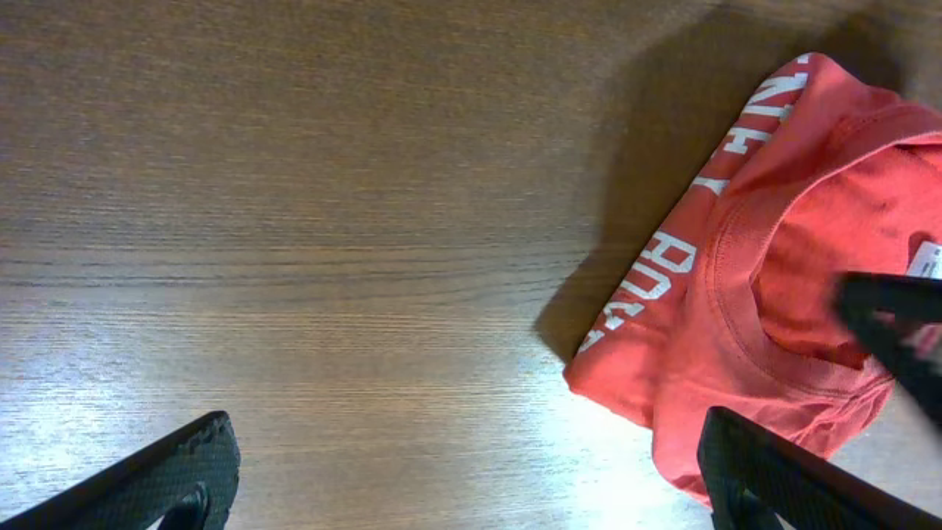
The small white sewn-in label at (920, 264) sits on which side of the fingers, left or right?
Going by the photo, right.
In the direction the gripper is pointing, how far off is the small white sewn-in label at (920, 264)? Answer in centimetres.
Roughly 15.9 centimeters ahead of the tips.
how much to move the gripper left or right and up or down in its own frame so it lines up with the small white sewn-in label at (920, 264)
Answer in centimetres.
It's 24.2 centimeters right and 3.9 centimeters down.
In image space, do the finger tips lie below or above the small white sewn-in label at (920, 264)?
In the photo, the finger tips are below the small white sewn-in label at (920, 264).
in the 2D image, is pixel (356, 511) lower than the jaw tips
Yes.
